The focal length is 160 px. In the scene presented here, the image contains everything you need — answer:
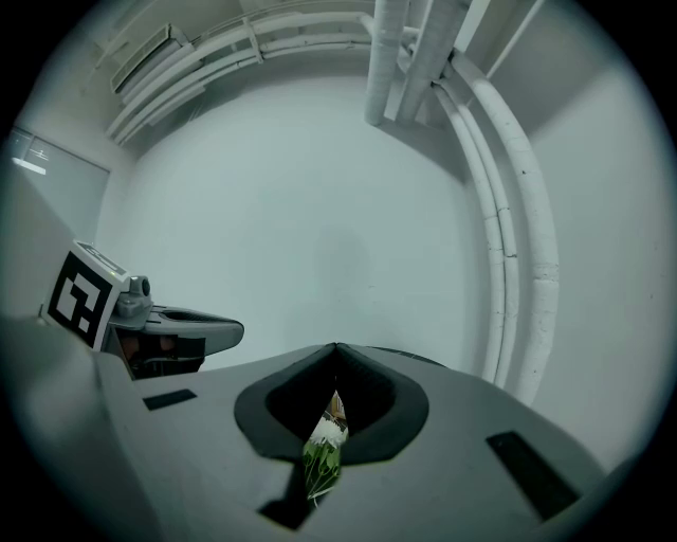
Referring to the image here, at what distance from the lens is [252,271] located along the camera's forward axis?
2.498 ft

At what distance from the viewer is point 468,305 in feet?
2.320

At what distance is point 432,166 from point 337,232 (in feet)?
2.162

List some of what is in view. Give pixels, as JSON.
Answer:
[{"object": "flowers", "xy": [319, 458]}]

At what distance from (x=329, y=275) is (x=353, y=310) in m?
0.201

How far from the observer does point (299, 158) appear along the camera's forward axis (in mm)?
760

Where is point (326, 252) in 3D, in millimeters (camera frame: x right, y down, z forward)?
(-60, -79, 748)

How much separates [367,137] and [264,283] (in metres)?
0.979

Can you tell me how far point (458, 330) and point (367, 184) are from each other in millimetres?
904

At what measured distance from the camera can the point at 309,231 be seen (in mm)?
752

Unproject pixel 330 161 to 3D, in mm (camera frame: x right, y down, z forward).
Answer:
(-44, -571, 754)

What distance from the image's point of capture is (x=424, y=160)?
0.732 metres

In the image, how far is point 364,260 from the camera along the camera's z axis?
74.0cm

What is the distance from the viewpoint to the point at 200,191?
2.547 feet

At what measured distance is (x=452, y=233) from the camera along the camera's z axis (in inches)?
28.31
